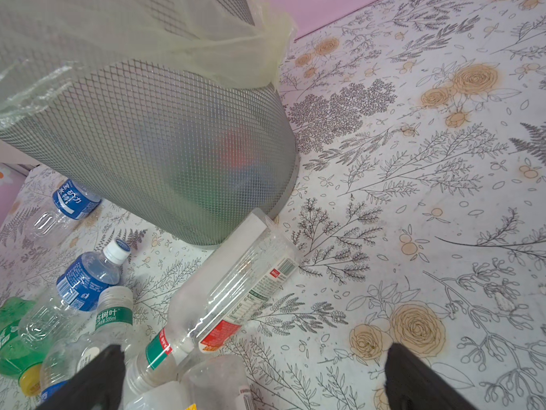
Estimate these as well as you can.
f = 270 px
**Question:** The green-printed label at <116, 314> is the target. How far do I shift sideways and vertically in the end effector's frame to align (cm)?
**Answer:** left by 16.3 cm / down by 16.5 cm

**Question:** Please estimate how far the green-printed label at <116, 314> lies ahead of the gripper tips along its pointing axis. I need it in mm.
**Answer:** 174 mm

